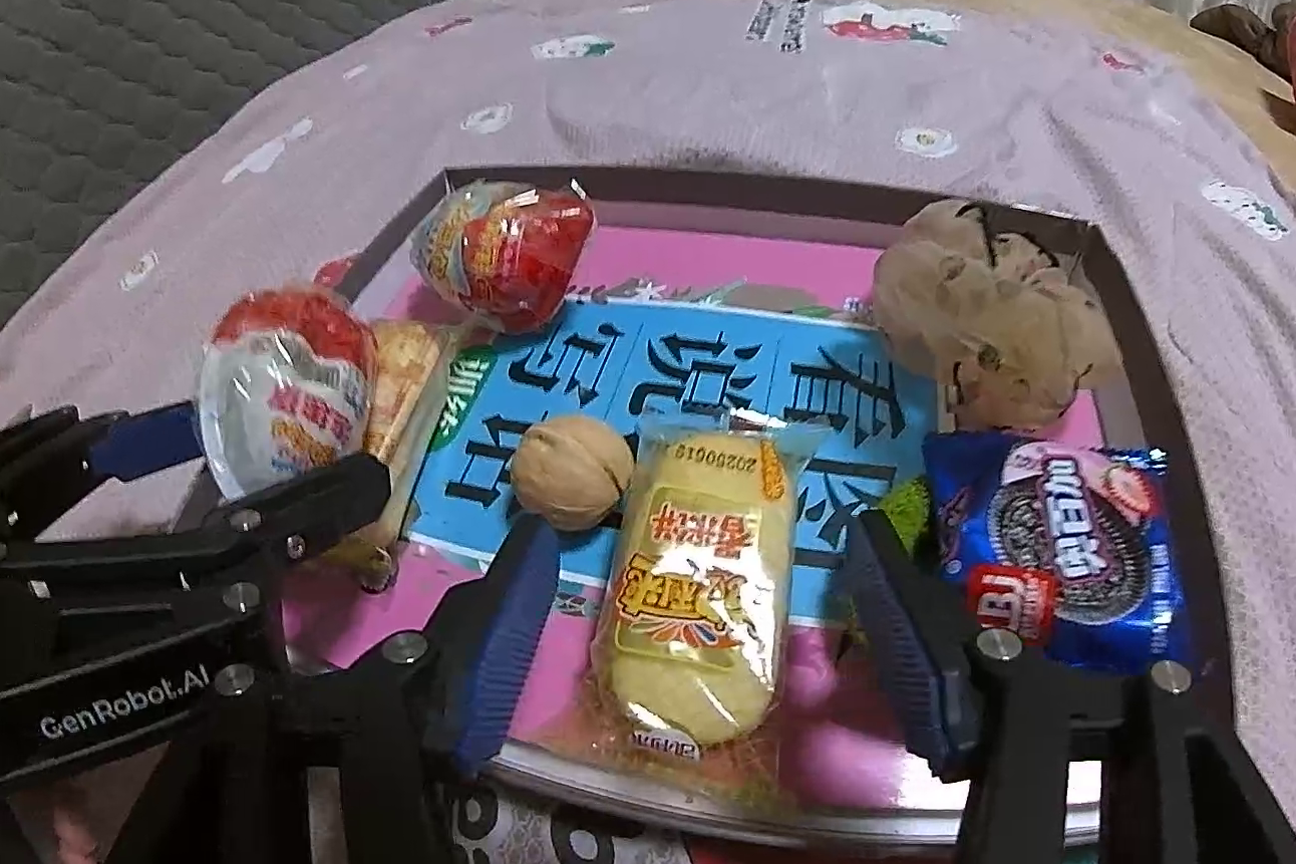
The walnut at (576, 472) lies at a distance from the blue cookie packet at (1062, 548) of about twelve centimetres.
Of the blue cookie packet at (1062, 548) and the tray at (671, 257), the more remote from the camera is the tray.
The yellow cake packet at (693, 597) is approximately four centimetres in width.
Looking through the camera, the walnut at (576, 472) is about sixteen centimetres away.
